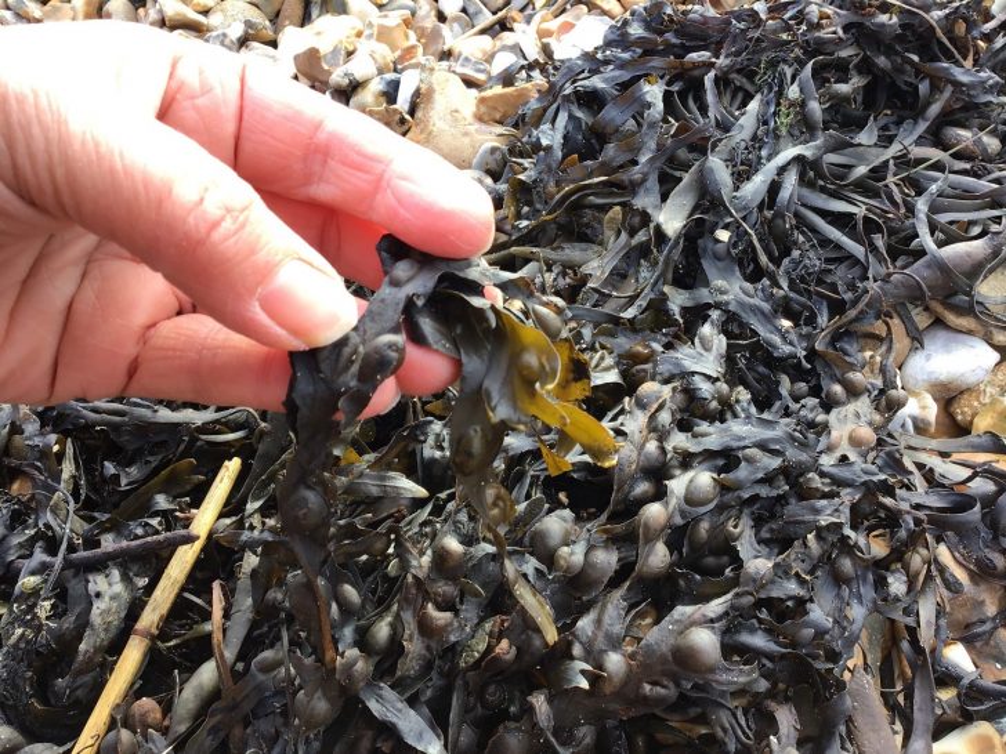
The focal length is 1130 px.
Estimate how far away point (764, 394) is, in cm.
32.2
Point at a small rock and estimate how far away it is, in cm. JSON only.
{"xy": [451, 119], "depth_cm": 45.3}
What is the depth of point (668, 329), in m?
0.326
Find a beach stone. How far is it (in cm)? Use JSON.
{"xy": [947, 362], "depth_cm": 34.5}
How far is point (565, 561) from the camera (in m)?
0.262
